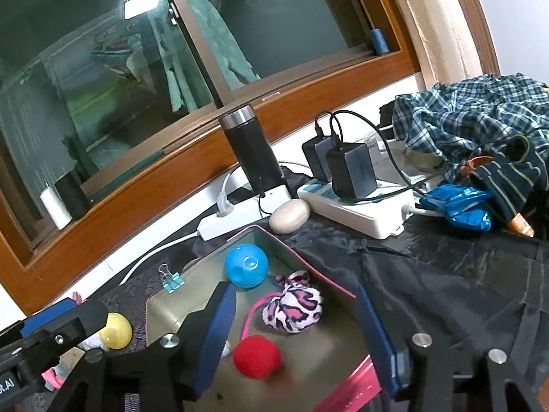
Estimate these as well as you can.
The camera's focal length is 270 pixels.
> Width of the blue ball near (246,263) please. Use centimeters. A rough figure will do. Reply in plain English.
The blue ball near (246,263) is roughly 5 cm across.
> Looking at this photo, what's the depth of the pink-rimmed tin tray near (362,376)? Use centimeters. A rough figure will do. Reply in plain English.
The pink-rimmed tin tray near (362,376) appears at a camera distance of 14 cm.
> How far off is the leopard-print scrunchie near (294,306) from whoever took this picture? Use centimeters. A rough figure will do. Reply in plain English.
The leopard-print scrunchie near (294,306) is at a depth of 22 cm.
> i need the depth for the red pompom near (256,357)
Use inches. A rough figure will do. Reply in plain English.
The depth of the red pompom near (256,357) is 8 in.
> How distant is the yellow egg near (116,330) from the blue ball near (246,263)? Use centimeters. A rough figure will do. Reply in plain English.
From the blue ball near (246,263) to the yellow egg near (116,330) it is 22 cm.
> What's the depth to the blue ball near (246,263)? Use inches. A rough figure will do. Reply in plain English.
Relative to the camera, the blue ball near (246,263) sits at a depth of 12 in.
